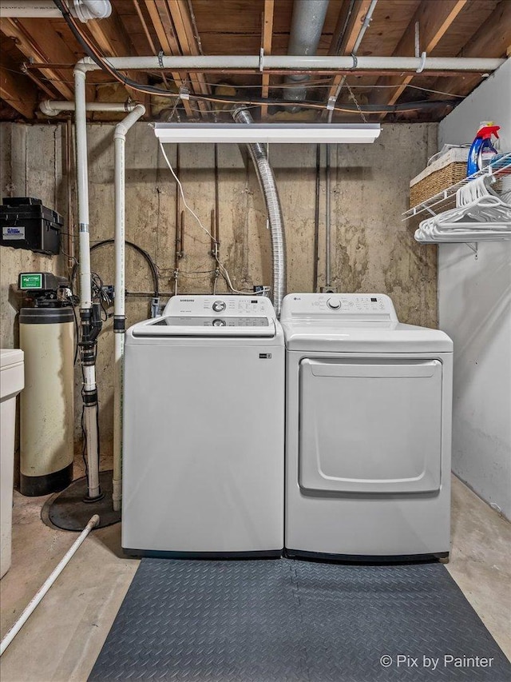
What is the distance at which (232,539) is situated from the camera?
61.3 inches

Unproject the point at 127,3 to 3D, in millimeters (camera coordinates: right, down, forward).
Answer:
(-638, -1677, 1754)

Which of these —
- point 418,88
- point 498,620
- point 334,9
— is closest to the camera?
point 498,620

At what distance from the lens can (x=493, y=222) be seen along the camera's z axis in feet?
5.51

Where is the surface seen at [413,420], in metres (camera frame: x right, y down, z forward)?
(0.68, 0.34, 1.51)

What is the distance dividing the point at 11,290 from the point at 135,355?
1154 mm

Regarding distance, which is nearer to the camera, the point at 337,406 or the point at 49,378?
the point at 337,406

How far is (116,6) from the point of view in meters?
1.77

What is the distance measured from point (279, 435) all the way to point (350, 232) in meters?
1.68

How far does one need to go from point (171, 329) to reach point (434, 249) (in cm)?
206

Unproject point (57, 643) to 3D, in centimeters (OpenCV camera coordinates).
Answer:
(-67, 102, 119)

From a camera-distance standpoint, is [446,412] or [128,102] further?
[128,102]

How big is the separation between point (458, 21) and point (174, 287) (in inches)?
87.4

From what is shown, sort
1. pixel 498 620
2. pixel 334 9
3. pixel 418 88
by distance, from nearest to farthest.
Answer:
pixel 498 620
pixel 334 9
pixel 418 88

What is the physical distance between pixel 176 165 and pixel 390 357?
203 cm

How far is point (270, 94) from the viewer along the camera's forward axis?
92.0 inches

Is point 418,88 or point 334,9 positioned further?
point 418,88

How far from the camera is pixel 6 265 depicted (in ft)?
6.70

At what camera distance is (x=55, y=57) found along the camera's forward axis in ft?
6.47

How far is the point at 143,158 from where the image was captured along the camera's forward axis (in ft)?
8.32

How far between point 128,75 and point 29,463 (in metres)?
2.37

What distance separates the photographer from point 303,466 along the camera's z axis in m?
1.54

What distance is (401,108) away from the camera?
7.43 ft
